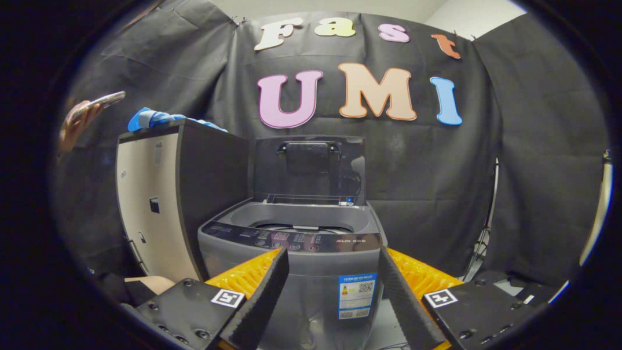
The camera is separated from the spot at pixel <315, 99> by 28 inches.
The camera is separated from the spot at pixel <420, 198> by 27 inches.
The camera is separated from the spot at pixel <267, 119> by 30 inches.
